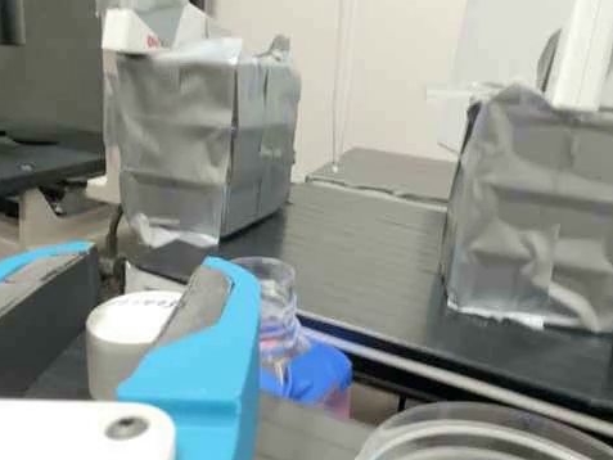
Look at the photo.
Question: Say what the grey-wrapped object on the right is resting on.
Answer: The grey-wrapped object on the right is on a dark tabletop.

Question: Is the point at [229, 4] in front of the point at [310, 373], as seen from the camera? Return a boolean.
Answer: false

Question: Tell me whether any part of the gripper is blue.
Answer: Yes, it is.

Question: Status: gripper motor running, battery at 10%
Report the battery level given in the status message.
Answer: 10%

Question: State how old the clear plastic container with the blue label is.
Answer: I can't tell the container's age from a photo.

